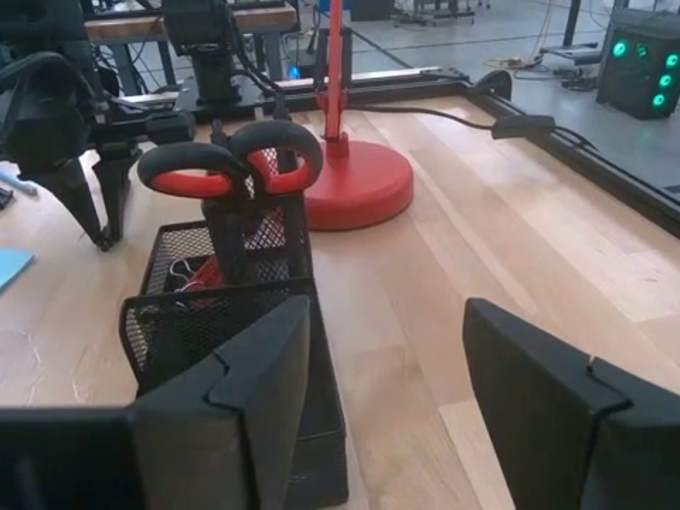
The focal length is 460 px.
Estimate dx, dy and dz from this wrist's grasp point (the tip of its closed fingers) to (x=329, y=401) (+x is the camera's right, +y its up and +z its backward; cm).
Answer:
(-1.6, -4.4, -8.6)

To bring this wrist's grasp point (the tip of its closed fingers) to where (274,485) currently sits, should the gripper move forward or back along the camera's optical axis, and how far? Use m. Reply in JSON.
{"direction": "back", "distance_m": 0.031}

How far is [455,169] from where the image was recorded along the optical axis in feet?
1.58

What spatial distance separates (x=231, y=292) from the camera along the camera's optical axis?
0.26 metres

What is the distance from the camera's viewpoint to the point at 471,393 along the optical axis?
9.76 inches

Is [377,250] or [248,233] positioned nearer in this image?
[248,233]

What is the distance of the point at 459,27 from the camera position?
14.306ft

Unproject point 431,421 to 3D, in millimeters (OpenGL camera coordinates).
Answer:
(47, -85, -235)

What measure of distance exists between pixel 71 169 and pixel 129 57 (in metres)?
1.76

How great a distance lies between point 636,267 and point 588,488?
32.6 cm

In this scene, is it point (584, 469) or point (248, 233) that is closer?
point (584, 469)

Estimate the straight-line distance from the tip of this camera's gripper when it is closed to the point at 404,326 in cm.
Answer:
18.8

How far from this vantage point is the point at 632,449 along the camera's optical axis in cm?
5.2

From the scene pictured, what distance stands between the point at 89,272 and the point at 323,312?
0.637 ft

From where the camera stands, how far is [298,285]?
0.26 meters

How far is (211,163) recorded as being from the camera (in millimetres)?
191

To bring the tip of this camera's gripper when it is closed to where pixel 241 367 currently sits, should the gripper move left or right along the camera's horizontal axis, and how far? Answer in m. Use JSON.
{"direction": "left", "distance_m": 0.027}

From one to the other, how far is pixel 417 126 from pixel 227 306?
42.0cm

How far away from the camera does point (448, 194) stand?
435mm

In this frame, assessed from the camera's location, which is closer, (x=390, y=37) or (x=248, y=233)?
(x=248, y=233)

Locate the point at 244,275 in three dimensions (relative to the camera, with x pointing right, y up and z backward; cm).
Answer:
(-5.4, -1.1, -26.0)

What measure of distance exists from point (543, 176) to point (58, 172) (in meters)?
0.43

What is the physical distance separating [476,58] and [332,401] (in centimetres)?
386.3

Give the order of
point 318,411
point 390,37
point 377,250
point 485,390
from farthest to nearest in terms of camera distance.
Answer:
1. point 390,37
2. point 377,250
3. point 318,411
4. point 485,390

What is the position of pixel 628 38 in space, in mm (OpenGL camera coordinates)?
(1739, 1302, -2729)

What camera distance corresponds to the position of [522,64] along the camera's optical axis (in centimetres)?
348.1

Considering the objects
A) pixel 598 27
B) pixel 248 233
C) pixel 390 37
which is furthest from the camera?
pixel 390 37
